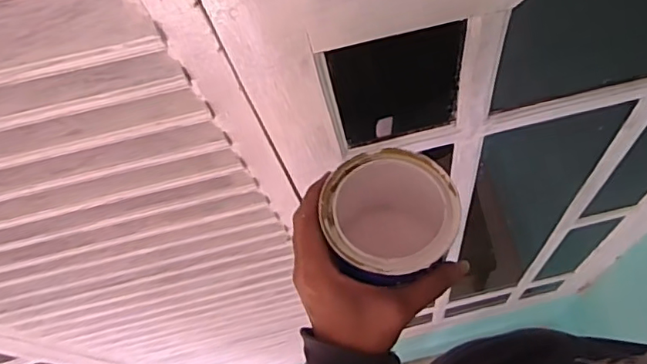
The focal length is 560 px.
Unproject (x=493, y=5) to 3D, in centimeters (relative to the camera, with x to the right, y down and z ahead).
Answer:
(12.4, -12.8, 40.3)

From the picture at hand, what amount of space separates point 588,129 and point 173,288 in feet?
3.71

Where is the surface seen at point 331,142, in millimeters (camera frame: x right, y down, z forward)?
(9, -38, 540)

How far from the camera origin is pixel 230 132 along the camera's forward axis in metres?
0.49

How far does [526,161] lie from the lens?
163.0cm

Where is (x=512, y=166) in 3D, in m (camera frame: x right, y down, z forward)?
(0.587, -0.050, 1.678)

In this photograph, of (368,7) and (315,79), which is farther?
(315,79)

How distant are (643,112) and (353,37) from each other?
1.303 ft

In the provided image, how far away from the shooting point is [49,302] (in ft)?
2.48

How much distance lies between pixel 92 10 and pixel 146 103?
83 millimetres

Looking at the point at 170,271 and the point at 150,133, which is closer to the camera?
the point at 150,133

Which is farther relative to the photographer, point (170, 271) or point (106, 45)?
point (170, 271)

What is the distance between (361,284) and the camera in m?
0.38

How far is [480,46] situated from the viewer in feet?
1.47

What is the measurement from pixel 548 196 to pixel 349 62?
2.658 feet

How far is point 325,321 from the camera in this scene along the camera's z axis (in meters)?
0.38

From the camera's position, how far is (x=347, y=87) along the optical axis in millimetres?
1188

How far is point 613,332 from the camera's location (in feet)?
4.21

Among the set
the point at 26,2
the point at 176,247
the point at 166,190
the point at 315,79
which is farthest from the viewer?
the point at 176,247

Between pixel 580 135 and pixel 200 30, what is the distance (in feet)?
4.28

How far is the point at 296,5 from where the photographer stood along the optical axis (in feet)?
1.24

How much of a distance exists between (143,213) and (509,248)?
149.5cm

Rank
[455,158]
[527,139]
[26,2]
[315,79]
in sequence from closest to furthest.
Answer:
[26,2] → [315,79] → [455,158] → [527,139]
